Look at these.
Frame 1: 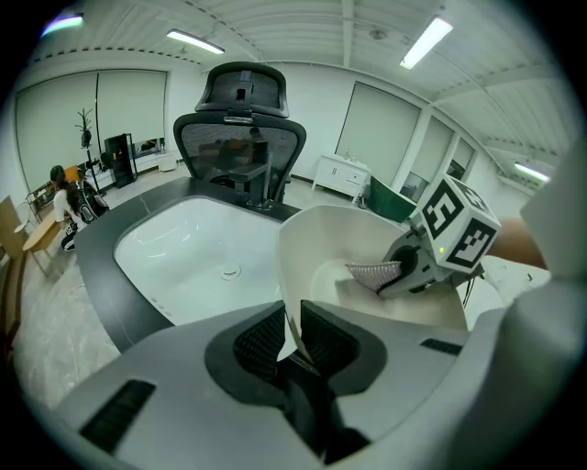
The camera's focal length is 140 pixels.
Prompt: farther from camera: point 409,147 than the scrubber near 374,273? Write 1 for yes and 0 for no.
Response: 1

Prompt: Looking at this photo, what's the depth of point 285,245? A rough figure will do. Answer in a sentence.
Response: In camera coordinates, point 285,245 has a depth of 167mm.

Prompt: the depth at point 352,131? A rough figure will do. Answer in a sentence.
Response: Point 352,131 sits 2531mm from the camera.

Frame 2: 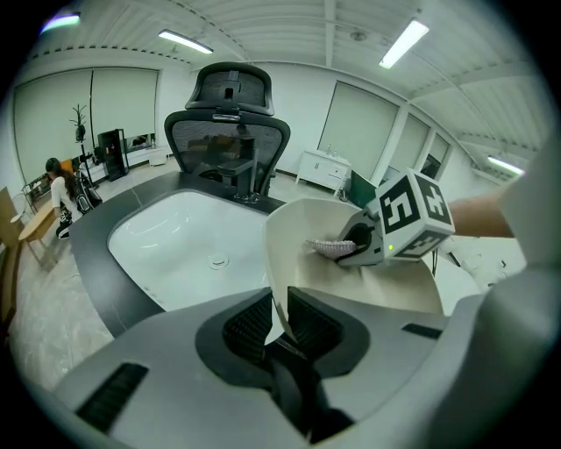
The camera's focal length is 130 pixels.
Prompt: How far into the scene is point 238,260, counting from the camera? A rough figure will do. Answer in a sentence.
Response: The camera sees point 238,260 at a depth of 353mm.

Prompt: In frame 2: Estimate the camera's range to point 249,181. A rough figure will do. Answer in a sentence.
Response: The estimated depth of point 249,181 from the camera is 354mm.

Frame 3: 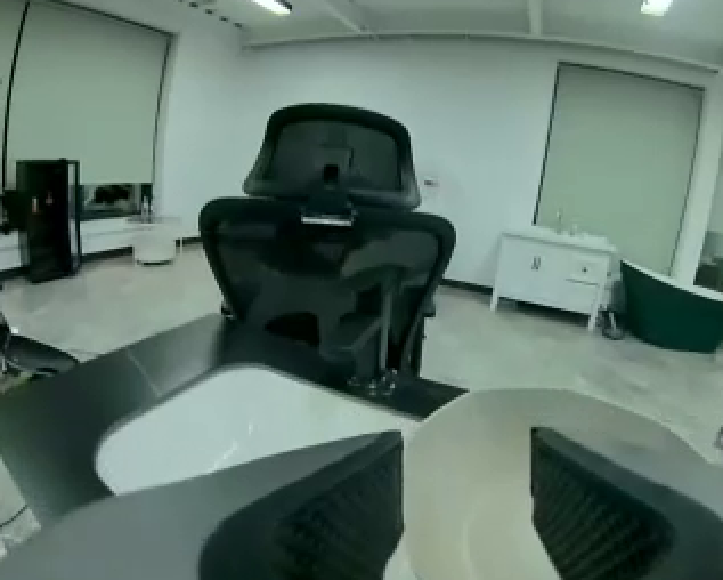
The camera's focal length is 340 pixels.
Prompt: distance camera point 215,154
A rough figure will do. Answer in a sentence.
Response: From the lens, point 215,154 is about 4476mm away.

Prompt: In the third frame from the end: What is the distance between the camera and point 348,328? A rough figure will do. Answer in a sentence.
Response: Looking through the camera, point 348,328 is about 64mm away.

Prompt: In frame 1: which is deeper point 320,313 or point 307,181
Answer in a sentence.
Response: Of point 320,313 and point 307,181, the camera is farther from point 307,181.

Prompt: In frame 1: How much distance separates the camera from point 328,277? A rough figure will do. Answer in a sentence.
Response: Point 328,277 sits 219mm from the camera.

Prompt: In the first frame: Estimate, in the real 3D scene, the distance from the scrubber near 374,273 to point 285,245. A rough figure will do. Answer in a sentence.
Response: As the crow flies, the scrubber near 374,273 to point 285,245 is 140mm.

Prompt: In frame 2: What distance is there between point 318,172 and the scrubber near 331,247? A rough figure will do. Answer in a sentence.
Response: The estimated distance from the scrubber near 331,247 to point 318,172 is 2889mm.

